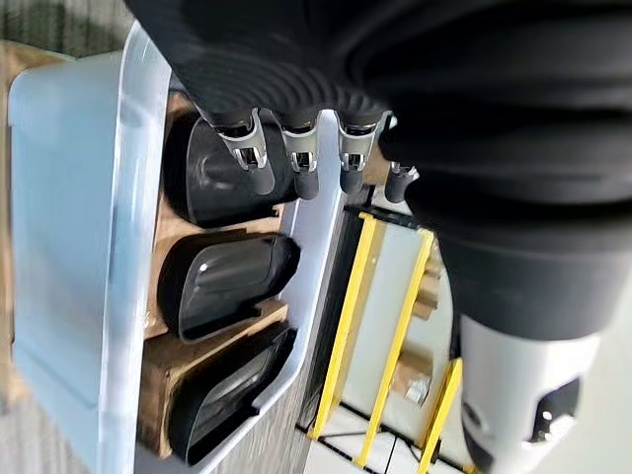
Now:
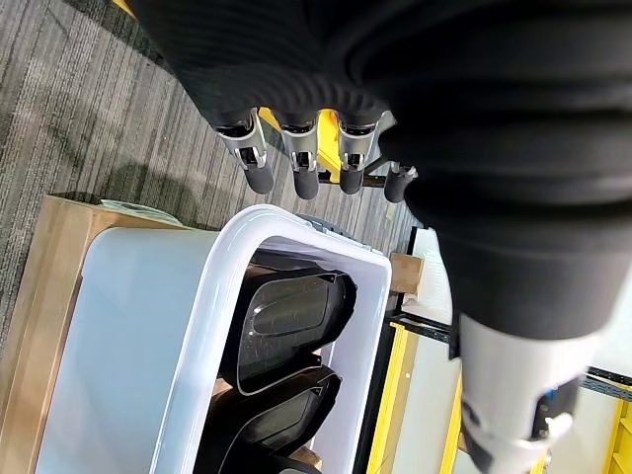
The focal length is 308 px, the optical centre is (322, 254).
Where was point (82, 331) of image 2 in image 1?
[22, 185]
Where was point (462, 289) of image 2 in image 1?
on the gripper
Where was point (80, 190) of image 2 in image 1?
out of view
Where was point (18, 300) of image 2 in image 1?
out of view
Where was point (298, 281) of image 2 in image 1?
hidden
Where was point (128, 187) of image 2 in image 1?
[46, 32]
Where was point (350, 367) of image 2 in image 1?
[311, 235]
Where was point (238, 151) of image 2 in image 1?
on the gripper
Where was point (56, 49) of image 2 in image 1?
out of view
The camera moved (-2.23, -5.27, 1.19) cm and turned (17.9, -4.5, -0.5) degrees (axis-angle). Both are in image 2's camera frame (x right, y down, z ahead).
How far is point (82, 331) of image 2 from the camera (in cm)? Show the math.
Match in image 1: (22, 185)
Lens distortion: small
Without the rotation = (22, 185) rotated by (-17.9, 4.5, 0.5) degrees = (71, 282)
Parallax in y = 282 − 331 = -49 px
Pixels from centre = 282 − 254 = 28 px
Depth = (focal length × move down − pixels from centre × move ahead) / parallax = (308 × (-5.27) − 28 × 1.19) / (-49) = (-1623.16 − 33.32) / (-49) = -1656.48 / (-49) = 33.8 cm
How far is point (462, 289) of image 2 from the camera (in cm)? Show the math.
Match in image 1: it moves with the camera, so can't triangulate
Estimated depth ≈ 6.4 cm
